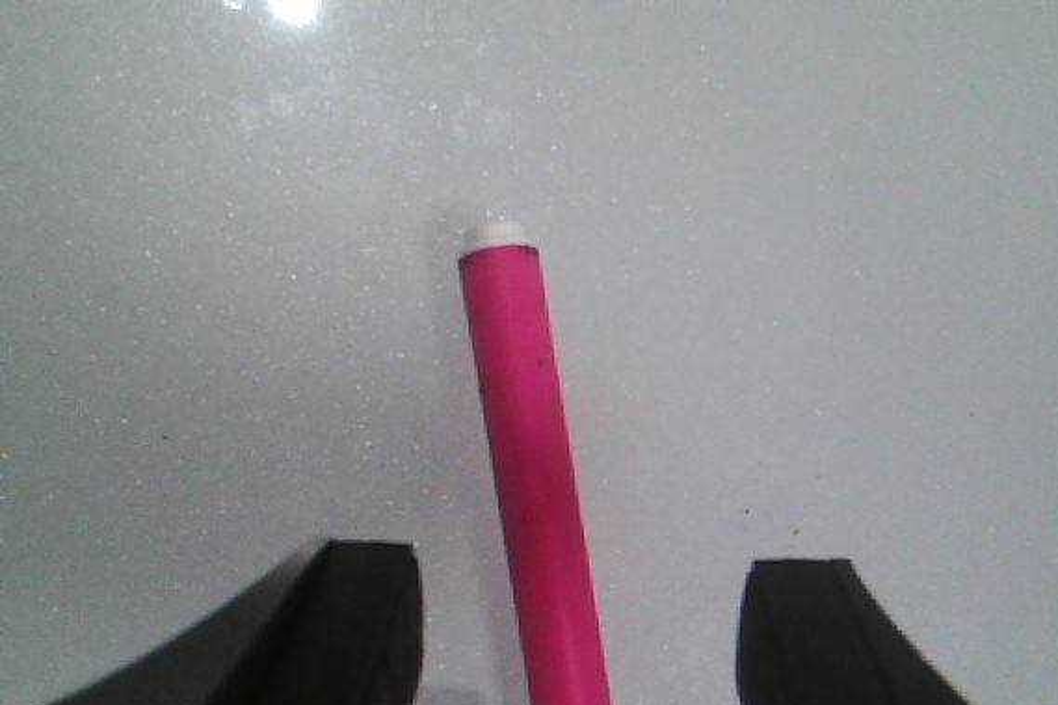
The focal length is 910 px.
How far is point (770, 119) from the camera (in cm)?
19.6
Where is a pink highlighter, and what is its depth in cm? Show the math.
Pixel: (497, 265)
Endpoints: (509, 565), (586, 553)
Span in pixels = √((586 − 509)² + (565 − 553)²) = 78 px
Physical span ≈ 1.5 cm
Distance = focal length × physical span / span in pixels = 910 × 1.5 / 78 = 17.5 cm
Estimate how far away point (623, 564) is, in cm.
18.6
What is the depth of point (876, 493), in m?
0.20
